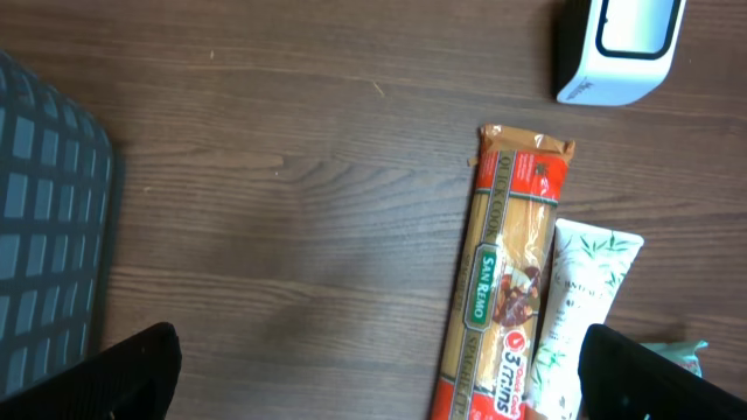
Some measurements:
<question>Approach-axis distance from fingertips to the white tube, please. In mm, please.</question>
<answer>The approach depth from the fingertips to the white tube is about 237 mm.</answer>
<question>Would the gripper have to move left or right to meet the white tube?</question>
<answer>To reach the white tube, the hand has to go right.</answer>
